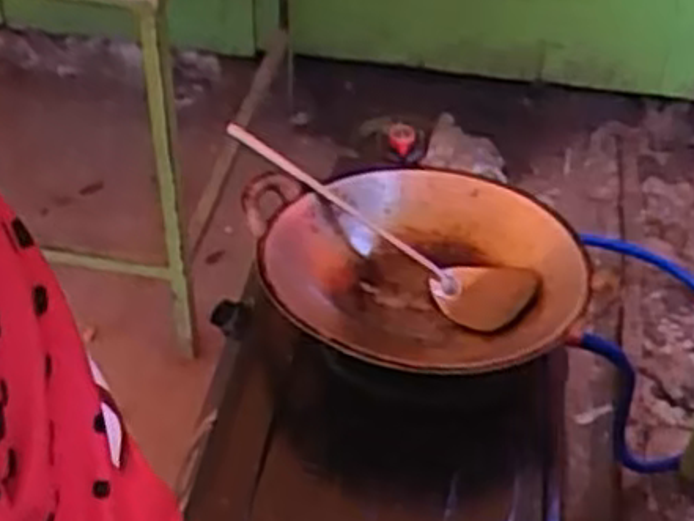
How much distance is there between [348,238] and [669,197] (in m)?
1.14

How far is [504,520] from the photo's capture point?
0.95m

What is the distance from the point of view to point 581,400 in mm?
1811

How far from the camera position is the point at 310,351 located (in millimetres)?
1025

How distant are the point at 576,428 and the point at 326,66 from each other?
810 mm

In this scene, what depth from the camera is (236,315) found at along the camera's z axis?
111.6 cm

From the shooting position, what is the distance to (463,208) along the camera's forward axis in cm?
111.8

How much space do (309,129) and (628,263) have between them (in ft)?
2.12

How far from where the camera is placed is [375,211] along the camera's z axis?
1.10 meters

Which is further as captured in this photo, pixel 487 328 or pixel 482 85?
pixel 482 85

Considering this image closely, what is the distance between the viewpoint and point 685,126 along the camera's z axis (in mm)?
2188

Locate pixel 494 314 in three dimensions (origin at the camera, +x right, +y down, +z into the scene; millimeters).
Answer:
(149, 54, 1058)

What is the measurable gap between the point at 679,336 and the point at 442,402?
99.0 cm

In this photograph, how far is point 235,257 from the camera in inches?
75.25

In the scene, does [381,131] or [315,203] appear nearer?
[315,203]

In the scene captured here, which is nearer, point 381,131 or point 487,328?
point 487,328

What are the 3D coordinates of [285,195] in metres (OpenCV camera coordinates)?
(-0.061, -0.065, 1.062)

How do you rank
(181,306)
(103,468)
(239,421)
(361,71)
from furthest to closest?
(361,71)
(181,306)
(239,421)
(103,468)

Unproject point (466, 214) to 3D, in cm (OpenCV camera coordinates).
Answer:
(12.7, -4.9, 111.7)

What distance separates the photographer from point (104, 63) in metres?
2.02

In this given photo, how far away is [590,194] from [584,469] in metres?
0.60

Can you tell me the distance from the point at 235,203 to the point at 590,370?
0.68 m

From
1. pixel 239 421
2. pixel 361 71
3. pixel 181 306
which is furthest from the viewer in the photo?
pixel 361 71
